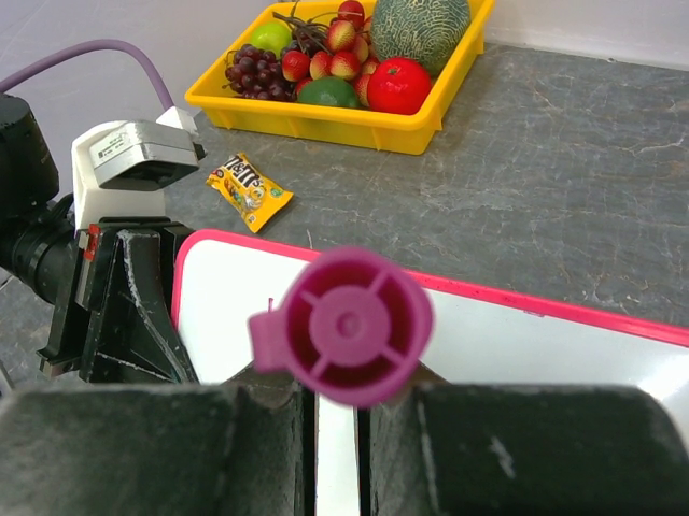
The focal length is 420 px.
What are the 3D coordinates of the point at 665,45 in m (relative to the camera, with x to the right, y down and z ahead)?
(0.363, -0.239, 0.468)

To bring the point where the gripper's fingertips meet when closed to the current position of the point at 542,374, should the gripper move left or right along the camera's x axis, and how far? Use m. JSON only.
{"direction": "right", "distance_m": 0.081}

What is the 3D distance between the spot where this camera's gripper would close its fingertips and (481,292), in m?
0.06

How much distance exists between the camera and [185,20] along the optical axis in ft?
2.23

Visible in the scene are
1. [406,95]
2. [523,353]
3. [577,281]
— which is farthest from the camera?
[406,95]

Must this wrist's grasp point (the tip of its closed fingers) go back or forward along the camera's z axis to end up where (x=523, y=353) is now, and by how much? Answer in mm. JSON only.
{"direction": "forward", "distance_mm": 19}

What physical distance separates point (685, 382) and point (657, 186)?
0.31 m

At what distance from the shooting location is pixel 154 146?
212 millimetres

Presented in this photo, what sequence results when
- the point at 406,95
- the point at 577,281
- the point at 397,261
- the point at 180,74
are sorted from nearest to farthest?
the point at 577,281 < the point at 397,261 < the point at 406,95 < the point at 180,74

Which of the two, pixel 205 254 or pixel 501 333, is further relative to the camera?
pixel 205 254

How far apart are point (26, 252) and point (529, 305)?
0.28 metres

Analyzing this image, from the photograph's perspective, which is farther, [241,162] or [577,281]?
[241,162]

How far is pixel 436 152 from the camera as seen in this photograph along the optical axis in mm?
482

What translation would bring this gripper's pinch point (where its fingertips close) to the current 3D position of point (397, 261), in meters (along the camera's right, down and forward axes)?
(0.056, -0.015, 0.264)

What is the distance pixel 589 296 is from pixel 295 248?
0.872 feet

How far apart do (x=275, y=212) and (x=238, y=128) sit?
0.639 feet

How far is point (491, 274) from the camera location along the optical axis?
37.9 cm

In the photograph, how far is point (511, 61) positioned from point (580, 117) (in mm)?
136

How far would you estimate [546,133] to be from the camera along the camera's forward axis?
0.45m

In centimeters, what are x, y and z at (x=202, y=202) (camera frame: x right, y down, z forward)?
(-18.4, -7.4, 55.3)

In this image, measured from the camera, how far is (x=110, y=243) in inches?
8.68

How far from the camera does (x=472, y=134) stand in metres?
0.48

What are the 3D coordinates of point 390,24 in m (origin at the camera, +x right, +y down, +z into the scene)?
(0.055, -0.270, 0.481)

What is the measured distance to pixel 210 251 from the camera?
229 mm

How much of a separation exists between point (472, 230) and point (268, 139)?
32.3 centimetres

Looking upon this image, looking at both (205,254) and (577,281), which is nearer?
(205,254)

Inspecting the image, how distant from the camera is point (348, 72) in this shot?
20.66 inches
